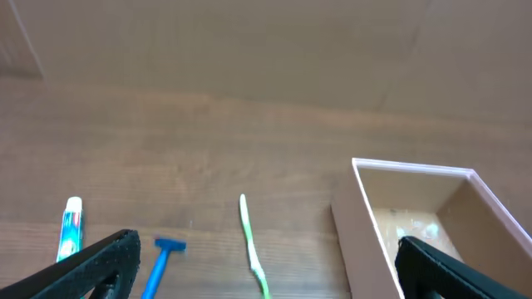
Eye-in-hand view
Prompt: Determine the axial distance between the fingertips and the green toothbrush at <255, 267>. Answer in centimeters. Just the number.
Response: 16.7

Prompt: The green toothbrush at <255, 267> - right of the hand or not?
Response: No.

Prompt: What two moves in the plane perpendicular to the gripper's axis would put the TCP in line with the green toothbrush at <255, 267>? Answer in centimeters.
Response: left by 1.4 / down by 20.6

